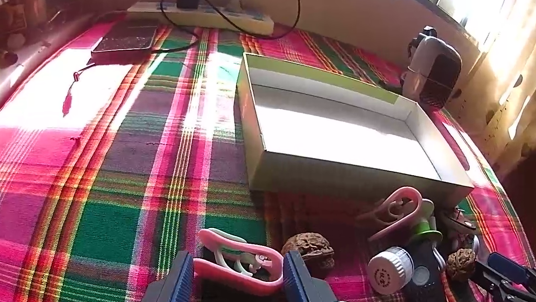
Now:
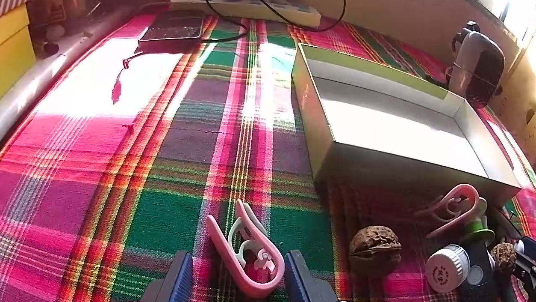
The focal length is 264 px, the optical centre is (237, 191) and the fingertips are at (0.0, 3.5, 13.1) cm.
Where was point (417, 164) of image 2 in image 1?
[359, 169]
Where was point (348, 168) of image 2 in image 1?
[284, 176]
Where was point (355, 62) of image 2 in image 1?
[302, 70]
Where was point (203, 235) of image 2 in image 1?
[141, 244]
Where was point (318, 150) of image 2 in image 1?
[252, 159]
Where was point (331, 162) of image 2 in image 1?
[265, 171]
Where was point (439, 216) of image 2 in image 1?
[381, 219]
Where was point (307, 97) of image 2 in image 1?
[247, 106]
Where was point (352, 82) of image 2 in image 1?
[297, 89]
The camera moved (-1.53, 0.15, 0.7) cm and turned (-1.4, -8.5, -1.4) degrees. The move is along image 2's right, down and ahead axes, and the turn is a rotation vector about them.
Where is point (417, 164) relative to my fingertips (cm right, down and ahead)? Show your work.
Match in image 1: (359, 169)
Lens distortion: too large to triangulate
Depth by eye ≈ 14.3 cm
Right of the camera ≈ 11.8 cm
Down from the camera ≈ -1.8 cm
From the fingertips = (right, down, depth) - fingertips = (11.8, -1.8, 14.3) - (0.0, 3.5, 13.1) = (11.8, -5.3, 1.2) cm
Is that point where the fingertips would close? no
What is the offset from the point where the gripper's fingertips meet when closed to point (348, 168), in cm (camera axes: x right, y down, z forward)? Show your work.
Match in image 1: (284, 176)
Lens distortion: too large to triangulate
Depth by eye ≈ 15.4 cm
Right of the camera ≈ 6.9 cm
Down from the camera ≈ -1.4 cm
From the fingertips = (right, down, depth) - fingertips = (6.9, -1.4, 15.4) - (0.0, 3.5, 13.1) = (6.9, -4.9, 2.3) cm
Is that point where the fingertips would close? no
